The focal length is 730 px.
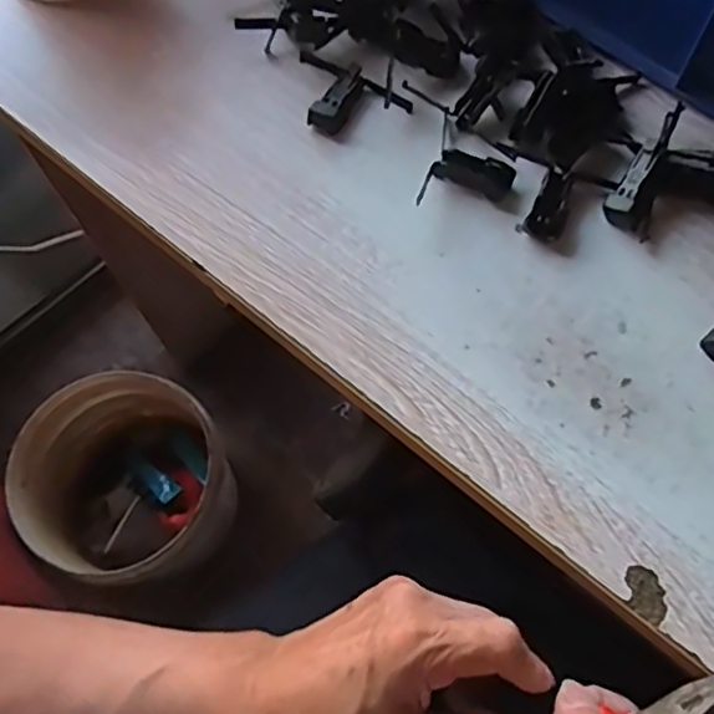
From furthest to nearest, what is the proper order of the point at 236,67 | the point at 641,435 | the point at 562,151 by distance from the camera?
1. the point at 236,67
2. the point at 562,151
3. the point at 641,435

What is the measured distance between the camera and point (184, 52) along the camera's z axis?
495mm

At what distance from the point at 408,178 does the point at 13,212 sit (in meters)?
0.99

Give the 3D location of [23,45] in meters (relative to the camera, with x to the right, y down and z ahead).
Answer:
(-0.229, -0.214, 0.497)

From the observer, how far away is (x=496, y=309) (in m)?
0.41

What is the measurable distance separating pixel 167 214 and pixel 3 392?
2.902ft

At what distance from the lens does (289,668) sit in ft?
1.12

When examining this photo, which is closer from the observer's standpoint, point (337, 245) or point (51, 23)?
point (337, 245)

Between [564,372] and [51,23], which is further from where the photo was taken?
[51,23]

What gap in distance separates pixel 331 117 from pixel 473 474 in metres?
0.23

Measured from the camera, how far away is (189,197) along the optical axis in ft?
1.47

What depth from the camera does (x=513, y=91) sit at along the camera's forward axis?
18.24 inches

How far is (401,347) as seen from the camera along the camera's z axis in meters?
0.40

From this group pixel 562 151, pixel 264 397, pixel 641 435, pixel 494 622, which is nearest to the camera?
pixel 494 622

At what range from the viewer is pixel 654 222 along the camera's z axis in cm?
42.4

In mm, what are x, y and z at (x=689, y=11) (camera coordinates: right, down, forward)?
(189, -196, 411)

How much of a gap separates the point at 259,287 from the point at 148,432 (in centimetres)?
78.9

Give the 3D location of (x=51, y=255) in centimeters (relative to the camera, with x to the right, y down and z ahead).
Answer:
(-48.8, -16.2, 116.0)

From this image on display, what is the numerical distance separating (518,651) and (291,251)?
0.811 ft

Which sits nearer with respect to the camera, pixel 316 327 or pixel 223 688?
pixel 223 688

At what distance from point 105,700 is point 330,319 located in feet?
0.72

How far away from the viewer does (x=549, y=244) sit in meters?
0.42

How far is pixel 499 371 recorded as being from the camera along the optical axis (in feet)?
1.30
